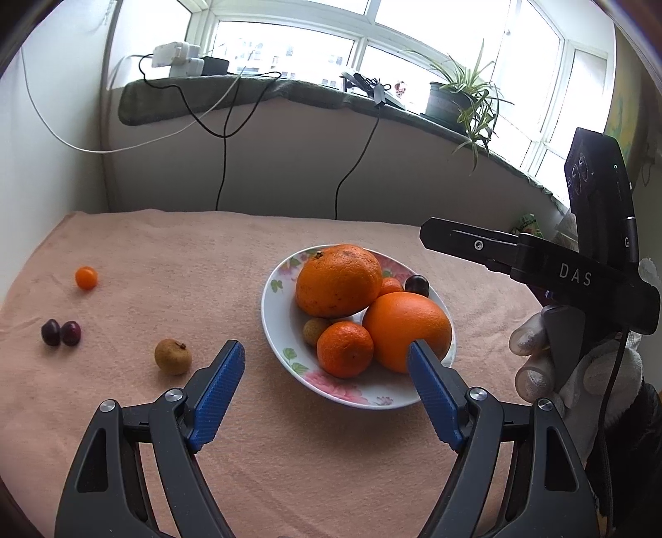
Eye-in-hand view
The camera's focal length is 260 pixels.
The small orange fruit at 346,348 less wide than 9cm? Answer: yes
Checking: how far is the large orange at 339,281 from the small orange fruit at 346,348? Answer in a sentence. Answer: distance from the large orange at 339,281 to the small orange fruit at 346,348 is roughly 5.0cm
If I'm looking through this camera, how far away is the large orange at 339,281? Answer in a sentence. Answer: The camera is separated from the large orange at 339,281 by 18.8cm.
